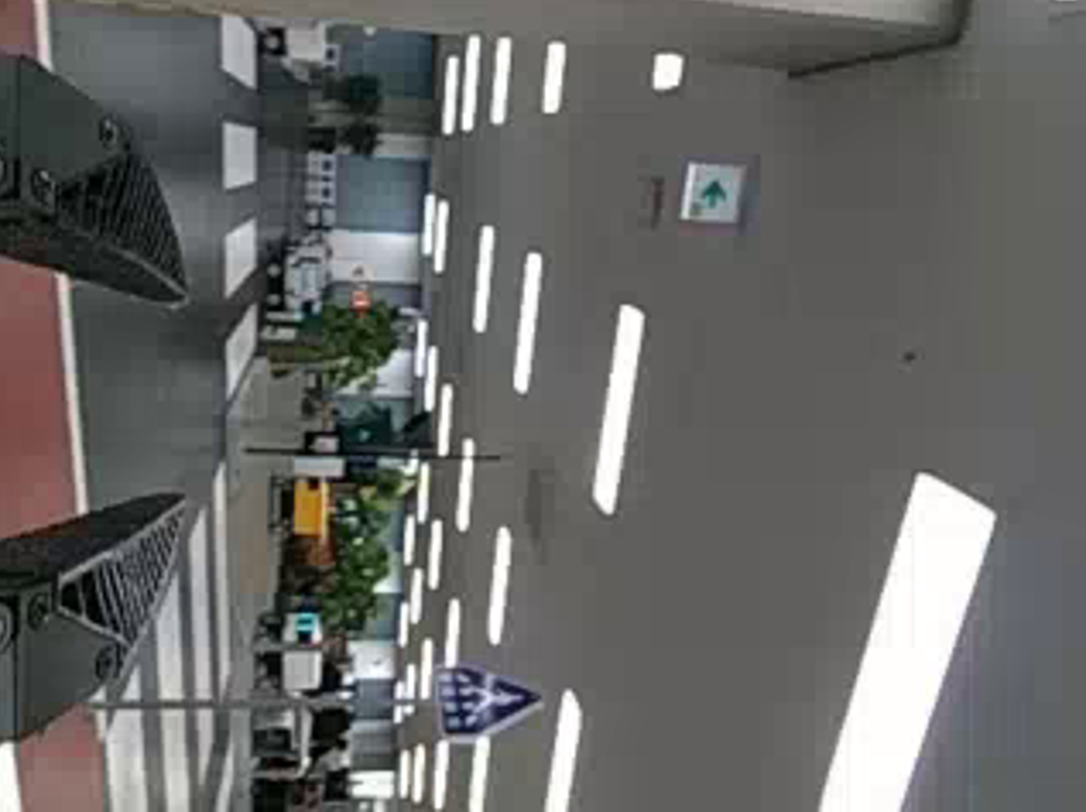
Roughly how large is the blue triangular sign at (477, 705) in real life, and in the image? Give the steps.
True span ≈ 46.5 cm
Opposite edges: (436, 705), (539, 705)
Span in pixels = 539 − 436 = 103 px
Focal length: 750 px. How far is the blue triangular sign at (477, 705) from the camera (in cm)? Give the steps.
Depth = focal length × true span / span in pixels = 750 × 46.5 / 103 = 338.6 cm
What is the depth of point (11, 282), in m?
2.548
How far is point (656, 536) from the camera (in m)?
3.892
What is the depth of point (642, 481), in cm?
408.8
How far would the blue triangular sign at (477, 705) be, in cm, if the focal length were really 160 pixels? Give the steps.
Depth = focal length × true span / span in pixels = 160 × 46.5 / 103 = 72.2 cm
